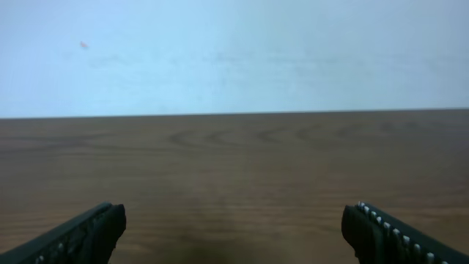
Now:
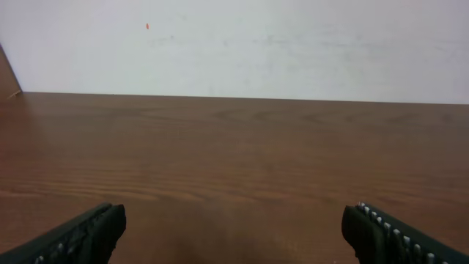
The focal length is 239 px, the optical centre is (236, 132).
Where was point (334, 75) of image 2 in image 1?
[285, 90]
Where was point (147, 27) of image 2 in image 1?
[83, 45]
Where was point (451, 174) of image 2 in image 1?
[384, 193]
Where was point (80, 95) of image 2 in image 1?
[10, 120]
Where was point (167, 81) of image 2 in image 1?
[113, 101]
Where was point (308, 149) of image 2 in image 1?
[259, 175]
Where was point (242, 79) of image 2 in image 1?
[194, 96]
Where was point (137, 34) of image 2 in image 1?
[72, 53]
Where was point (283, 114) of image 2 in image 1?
[236, 133]
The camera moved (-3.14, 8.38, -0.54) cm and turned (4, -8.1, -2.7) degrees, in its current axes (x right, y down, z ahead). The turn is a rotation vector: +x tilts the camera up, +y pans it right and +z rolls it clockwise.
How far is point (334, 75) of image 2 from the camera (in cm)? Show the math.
In image 1: (285, 90)
Lens distortion: small
Corrected for the turn = (285, 90) rotated by (-4, 8.1, 2.7) degrees = (322, 109)
Shift in y = 109 − 75 = 34 px
Pixels from centre = 109 − 132 = -23 px
Depth = (focal length × move down − pixels from centre × move ahead) ÷ shift = (239 × 8.38 − (-23) × (-0.54)) ÷ 34 = (2002.82 − 12.42) ÷ 34 = 1990.4 ÷ 34 = 58.5 cm
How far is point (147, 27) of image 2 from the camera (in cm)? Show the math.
In image 1: (83, 45)
Lens distortion: small
Corrected for the turn = (83, 45) rotated by (-4, 8.1, 2.7) degrees = (133, 63)
Shift in y = 63 − 27 = 36 px
Pixels from centre = 63 − 132 = -69 px
Depth = (focal length × move down − pixels from centre × move ahead) ÷ shift = (239 × 8.38 − (-69) × (-0.54)) ÷ 36 = (2002.82 − 37.26) ÷ 36 = 1965.56 ÷ 36 = 54.6 cm
